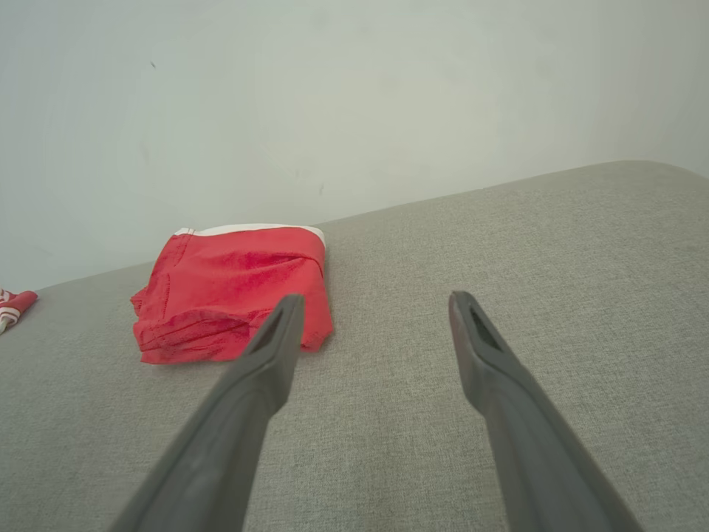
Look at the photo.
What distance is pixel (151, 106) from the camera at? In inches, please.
The depth is 24.6 in.
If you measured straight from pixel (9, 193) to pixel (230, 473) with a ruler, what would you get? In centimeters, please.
Roughly 92.1 cm in a straight line.
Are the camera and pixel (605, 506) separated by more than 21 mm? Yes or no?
Yes.
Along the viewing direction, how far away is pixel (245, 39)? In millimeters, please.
It's roughly 566 mm from the lens.
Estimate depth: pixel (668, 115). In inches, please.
Roughly 21.4 in.
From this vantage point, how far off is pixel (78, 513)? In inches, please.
I'd say 8.7 in.
